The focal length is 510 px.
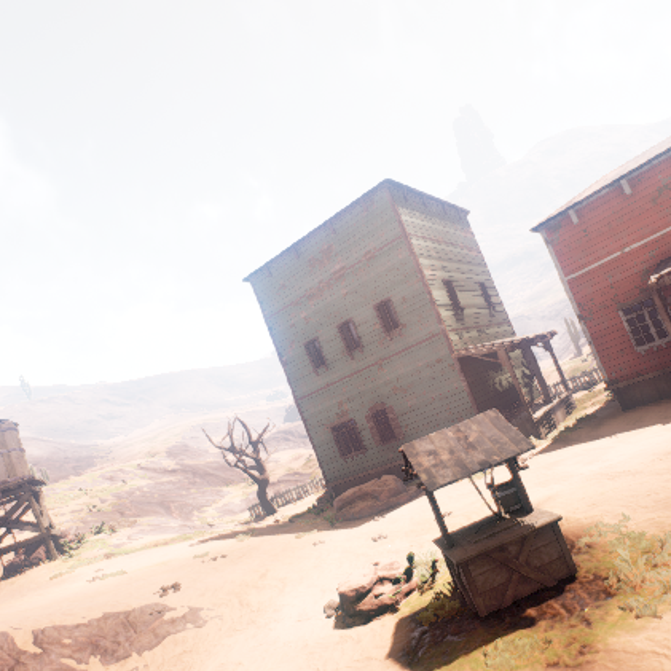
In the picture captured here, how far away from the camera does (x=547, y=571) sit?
244 inches

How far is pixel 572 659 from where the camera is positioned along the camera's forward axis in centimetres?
454

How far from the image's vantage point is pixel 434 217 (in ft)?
74.0

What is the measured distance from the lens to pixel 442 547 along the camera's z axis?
6.94m

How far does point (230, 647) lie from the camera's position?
9.03 m

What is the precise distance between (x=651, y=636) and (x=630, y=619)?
0.45 m

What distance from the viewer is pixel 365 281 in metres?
20.6

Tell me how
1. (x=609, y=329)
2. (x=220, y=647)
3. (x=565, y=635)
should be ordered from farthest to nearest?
(x=609, y=329)
(x=220, y=647)
(x=565, y=635)

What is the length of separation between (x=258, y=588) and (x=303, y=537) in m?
4.42

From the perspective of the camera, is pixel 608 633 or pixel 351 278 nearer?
pixel 608 633

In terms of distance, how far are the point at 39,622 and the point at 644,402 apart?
1772 cm

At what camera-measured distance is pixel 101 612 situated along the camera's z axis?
1114cm

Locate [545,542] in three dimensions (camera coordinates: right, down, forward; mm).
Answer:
(2772, 2721, 6269)

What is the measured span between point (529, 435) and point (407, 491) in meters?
4.70

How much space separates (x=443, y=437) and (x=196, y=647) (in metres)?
6.84

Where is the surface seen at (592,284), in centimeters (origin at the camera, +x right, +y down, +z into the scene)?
(876, -171, 1676)

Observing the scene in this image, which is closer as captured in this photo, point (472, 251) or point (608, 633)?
point (608, 633)

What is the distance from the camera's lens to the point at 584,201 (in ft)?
54.6

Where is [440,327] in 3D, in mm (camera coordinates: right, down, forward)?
(3991, -253, 18773)

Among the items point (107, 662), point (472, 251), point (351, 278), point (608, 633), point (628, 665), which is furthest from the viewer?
point (472, 251)

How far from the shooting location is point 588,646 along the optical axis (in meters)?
4.63

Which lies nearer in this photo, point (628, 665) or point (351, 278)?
point (628, 665)

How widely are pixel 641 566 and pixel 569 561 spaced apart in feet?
2.98
